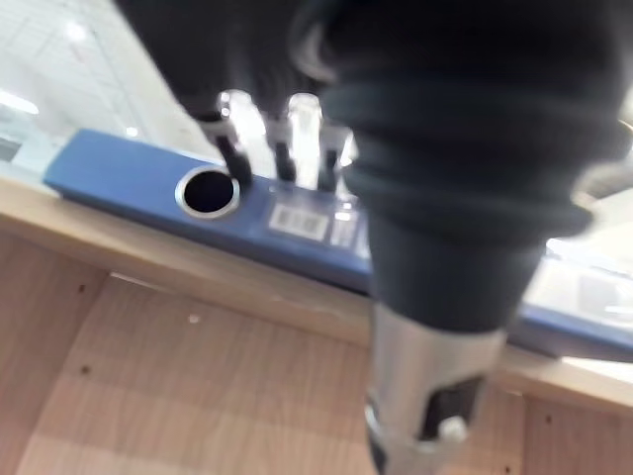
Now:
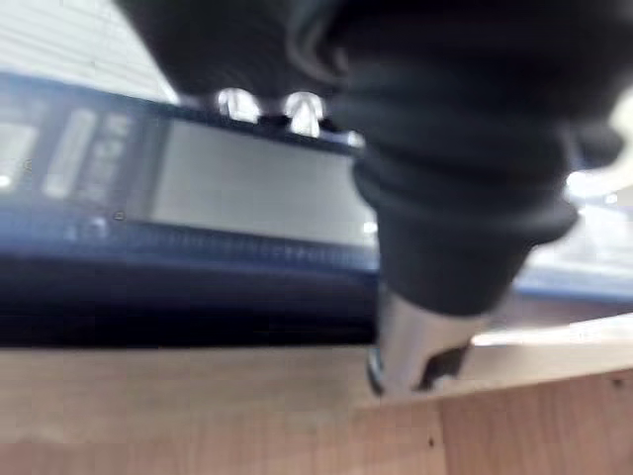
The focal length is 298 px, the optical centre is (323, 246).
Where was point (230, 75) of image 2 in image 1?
on the gripper
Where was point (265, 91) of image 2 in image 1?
on the gripper
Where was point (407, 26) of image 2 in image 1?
on the gripper
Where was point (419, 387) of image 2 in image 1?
on the gripper
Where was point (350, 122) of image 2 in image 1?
on the gripper
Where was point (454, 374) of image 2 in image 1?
on the gripper
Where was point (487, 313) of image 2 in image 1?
on the gripper
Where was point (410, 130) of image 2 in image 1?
on the gripper
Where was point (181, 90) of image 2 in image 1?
on the gripper
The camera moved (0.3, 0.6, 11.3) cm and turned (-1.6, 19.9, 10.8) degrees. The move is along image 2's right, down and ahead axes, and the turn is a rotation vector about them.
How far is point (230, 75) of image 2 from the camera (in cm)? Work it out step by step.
Same point in image 1: it moves with the camera, so can't triangulate
Estimated depth ~ 7.8 cm
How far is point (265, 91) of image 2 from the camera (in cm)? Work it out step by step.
Same point in image 1: it moves with the camera, so can't triangulate
Estimated depth ~ 8.2 cm
